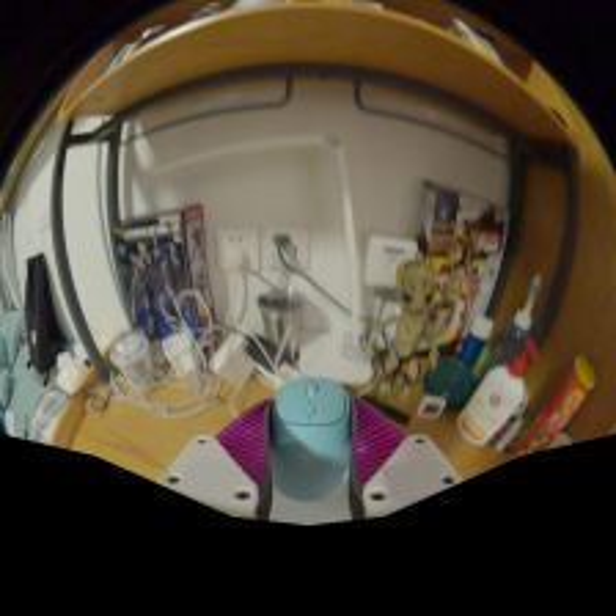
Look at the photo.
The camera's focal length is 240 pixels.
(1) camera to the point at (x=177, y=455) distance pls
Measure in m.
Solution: Roughly 0.278 m.
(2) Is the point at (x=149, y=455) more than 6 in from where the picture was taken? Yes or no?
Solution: Yes.
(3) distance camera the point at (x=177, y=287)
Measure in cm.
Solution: Roughly 40.8 cm.
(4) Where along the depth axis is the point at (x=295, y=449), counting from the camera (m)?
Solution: Roughly 0.117 m.
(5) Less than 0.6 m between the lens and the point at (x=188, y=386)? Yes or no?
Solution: Yes.
